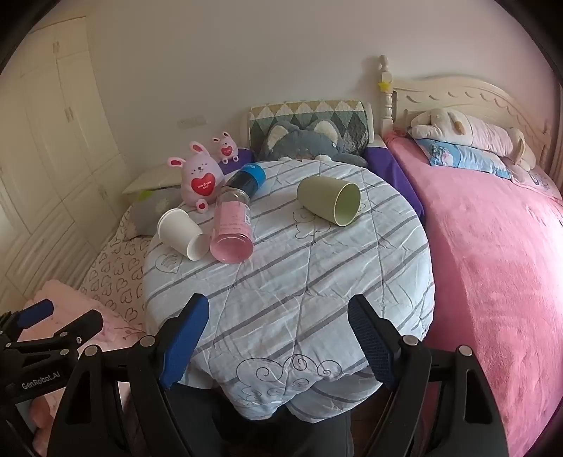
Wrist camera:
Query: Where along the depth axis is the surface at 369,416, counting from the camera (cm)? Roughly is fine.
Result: I'd say 44 centimetres.
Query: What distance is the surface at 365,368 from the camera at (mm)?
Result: 238 millimetres, roughly.
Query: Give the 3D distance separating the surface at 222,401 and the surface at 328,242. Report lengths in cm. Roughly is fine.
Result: About 48 centimetres apart.
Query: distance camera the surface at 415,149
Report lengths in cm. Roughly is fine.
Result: Looks like 93 centimetres.
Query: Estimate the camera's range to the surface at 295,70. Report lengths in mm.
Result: 1008 millimetres or so.
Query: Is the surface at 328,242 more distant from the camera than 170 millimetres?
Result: yes
